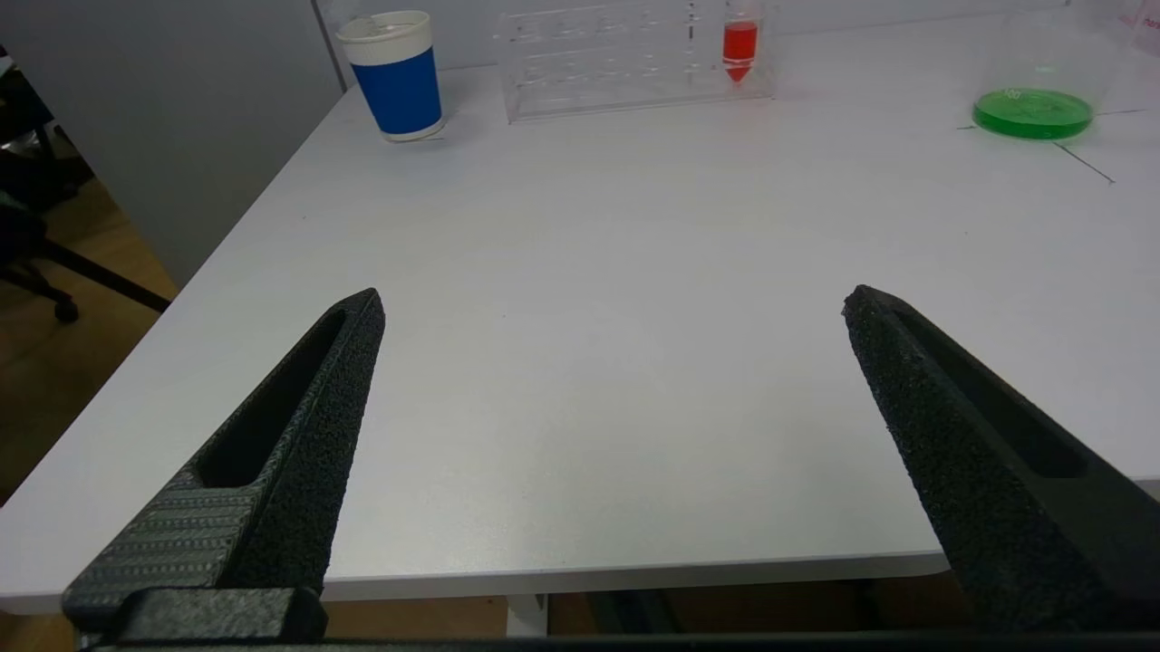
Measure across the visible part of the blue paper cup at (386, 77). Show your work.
Actual size: about 6.4 cm
Opposite edges: (359, 81), (435, 71)
Size in the image = sqrt((435 - 359)^2 + (81 - 71)^2) = 77 px
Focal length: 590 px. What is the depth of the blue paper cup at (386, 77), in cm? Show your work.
Distance = focal length * actual size / size in the image = 590 * 6.4 / 77 = 49.0 cm
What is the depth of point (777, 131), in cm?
45.2
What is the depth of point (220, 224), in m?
0.932
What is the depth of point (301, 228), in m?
0.425
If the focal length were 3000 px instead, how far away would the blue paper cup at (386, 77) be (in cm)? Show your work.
Distance = focal length * actual size / size in the image = 3000 * 6.4 / 77 = 249.4 cm
